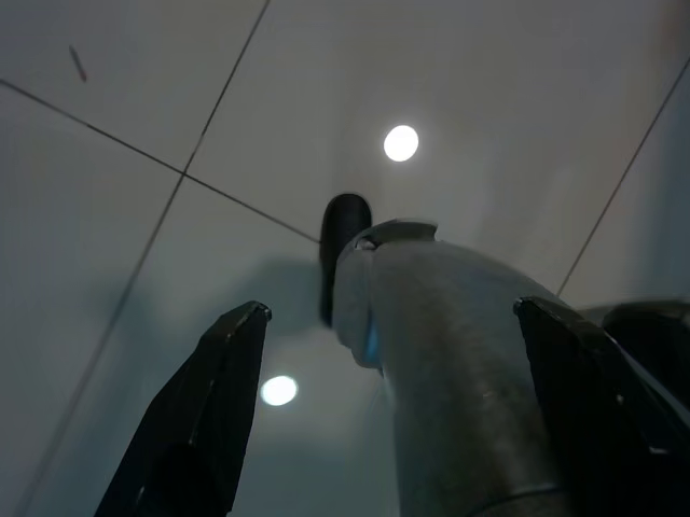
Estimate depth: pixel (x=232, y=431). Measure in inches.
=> 3.2 inches
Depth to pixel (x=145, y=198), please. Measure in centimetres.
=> 57.1 centimetres
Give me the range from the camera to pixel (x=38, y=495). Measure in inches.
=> 23.0 inches
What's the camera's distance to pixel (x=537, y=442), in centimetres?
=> 9.0 centimetres
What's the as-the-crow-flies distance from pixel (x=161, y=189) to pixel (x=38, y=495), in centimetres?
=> 44.1 centimetres
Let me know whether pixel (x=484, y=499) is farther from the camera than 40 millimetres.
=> Yes
